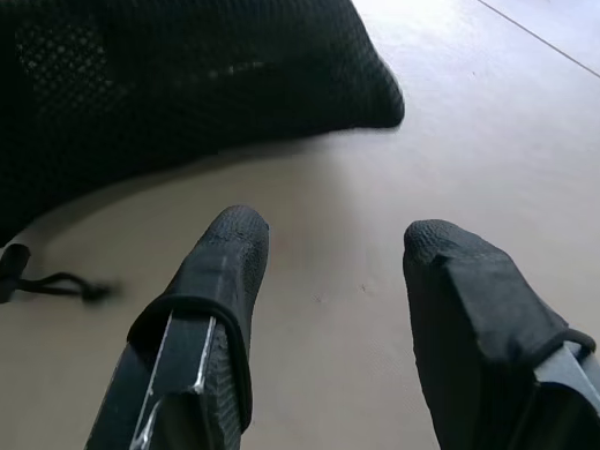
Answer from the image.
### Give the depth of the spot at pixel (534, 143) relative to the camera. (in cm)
20.4 cm

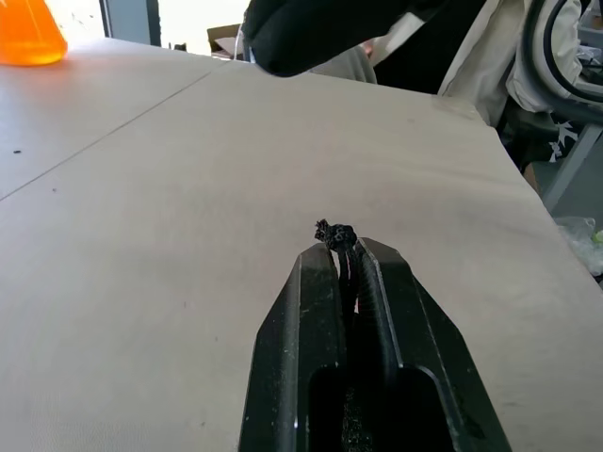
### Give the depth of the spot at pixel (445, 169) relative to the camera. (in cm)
35.6 cm

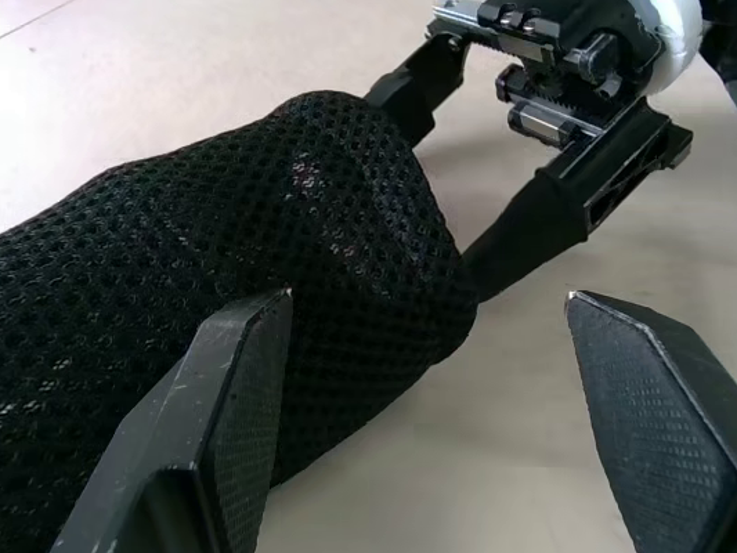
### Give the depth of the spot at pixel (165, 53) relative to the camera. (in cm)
27.7 cm

